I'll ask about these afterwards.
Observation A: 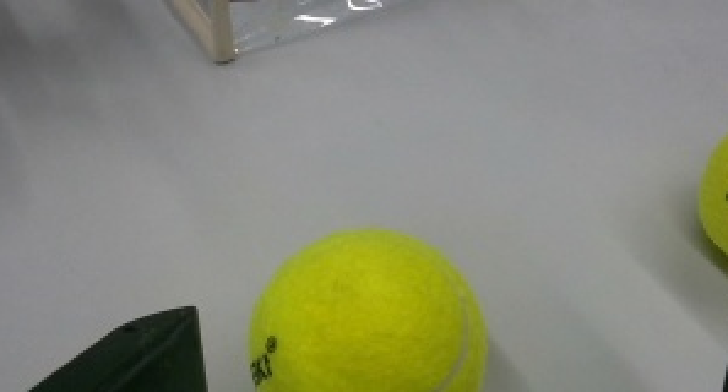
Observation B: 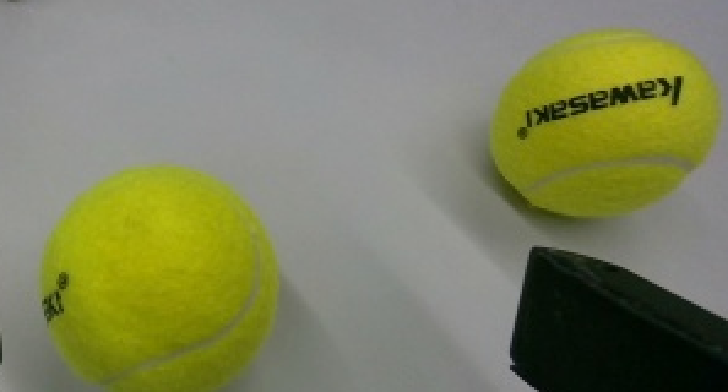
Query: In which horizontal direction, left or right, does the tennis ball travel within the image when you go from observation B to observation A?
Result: right
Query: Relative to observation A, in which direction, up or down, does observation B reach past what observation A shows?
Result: down
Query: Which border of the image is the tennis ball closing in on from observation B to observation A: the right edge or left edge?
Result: right edge
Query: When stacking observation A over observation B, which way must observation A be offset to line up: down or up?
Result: up
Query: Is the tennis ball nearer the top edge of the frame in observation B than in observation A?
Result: yes
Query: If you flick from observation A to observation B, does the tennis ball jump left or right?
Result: left
